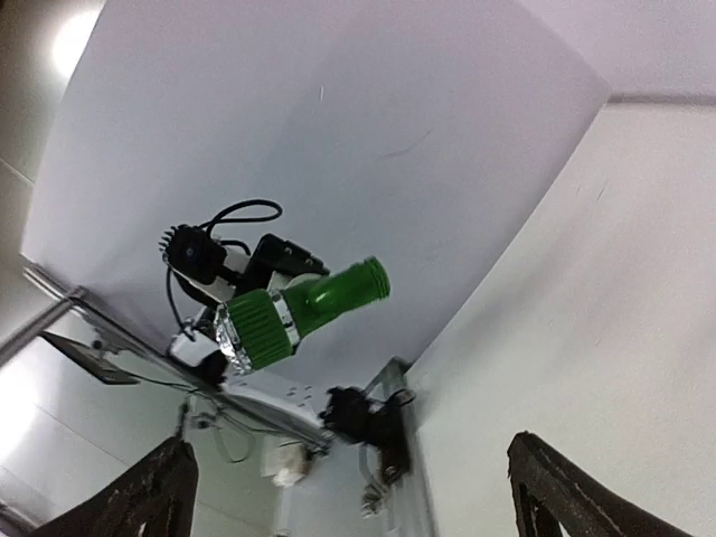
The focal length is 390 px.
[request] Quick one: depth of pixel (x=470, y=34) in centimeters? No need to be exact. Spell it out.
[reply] fifty-nine centimetres
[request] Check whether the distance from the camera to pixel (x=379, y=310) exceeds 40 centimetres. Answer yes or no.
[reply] yes
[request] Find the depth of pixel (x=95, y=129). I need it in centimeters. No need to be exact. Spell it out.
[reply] sixty-six centimetres
